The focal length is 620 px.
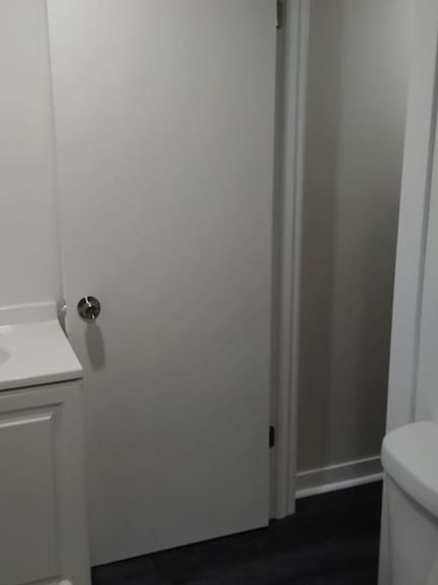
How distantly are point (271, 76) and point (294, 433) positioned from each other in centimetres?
131

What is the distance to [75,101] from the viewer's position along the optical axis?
5.87ft

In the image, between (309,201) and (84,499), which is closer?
(84,499)

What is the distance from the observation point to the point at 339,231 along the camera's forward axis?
238 cm

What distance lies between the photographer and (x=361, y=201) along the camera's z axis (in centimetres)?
238

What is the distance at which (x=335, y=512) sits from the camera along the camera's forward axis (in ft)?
8.05

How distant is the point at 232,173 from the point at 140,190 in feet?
1.03

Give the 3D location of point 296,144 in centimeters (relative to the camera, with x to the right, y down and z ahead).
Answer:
(27, -51, 211)

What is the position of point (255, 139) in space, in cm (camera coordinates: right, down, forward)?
(12, -50, 201)

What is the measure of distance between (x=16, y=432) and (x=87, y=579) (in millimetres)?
509

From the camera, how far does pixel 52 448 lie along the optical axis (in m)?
1.66

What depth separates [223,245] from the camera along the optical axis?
2047mm

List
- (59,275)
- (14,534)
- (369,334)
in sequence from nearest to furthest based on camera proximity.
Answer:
(14,534)
(59,275)
(369,334)

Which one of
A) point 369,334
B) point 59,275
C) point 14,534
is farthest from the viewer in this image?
point 369,334

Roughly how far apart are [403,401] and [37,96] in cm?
138

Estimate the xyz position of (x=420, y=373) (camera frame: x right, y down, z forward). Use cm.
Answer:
(48, 19, 149)

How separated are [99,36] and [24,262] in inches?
29.1

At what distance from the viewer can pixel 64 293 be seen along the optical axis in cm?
194

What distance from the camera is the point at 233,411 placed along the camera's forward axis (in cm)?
220

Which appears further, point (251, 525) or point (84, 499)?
point (251, 525)

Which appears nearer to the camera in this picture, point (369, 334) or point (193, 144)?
point (193, 144)

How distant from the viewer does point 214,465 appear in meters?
2.22

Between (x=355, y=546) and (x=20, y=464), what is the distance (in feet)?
4.15
